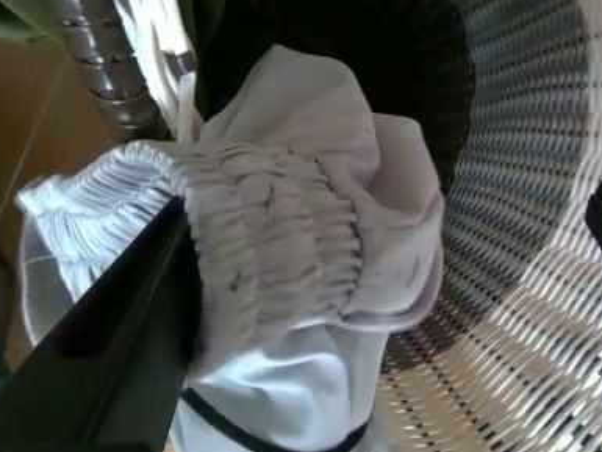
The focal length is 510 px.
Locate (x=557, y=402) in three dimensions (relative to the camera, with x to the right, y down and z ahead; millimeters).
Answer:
(168, 117, 315)

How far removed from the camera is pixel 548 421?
31.4cm

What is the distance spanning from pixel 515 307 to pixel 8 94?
497 millimetres

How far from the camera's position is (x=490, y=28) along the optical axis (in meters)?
0.39

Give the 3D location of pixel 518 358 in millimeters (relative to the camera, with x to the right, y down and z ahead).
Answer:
(159, 97, 353)

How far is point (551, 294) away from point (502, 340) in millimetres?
51

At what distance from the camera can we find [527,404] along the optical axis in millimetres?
331

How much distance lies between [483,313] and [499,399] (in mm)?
70

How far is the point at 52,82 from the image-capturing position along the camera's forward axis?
0.53 meters

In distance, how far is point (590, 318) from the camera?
319 millimetres

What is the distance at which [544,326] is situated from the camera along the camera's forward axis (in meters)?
0.35

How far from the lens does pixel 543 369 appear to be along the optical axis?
13.15 inches

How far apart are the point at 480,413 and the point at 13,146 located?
0.48m

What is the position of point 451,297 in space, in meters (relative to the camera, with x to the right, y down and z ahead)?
(0.130, 0.062, 0.426)

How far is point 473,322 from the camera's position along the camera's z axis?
39.9cm

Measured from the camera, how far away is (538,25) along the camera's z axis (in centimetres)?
35.2
